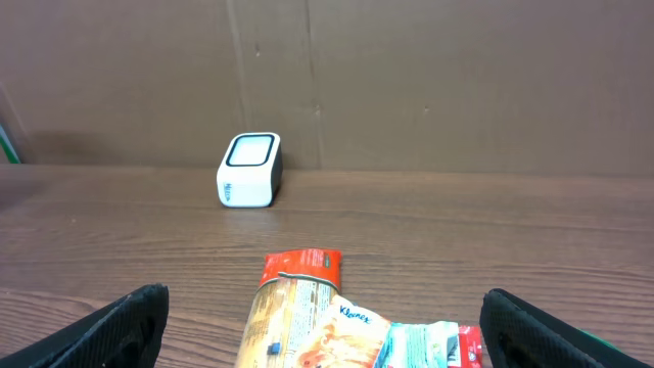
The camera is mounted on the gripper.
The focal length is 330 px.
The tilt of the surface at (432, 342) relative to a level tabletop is 13 deg.
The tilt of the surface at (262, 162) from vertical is 70 deg.
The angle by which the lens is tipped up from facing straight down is 65 deg.
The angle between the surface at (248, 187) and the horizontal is 89 deg.
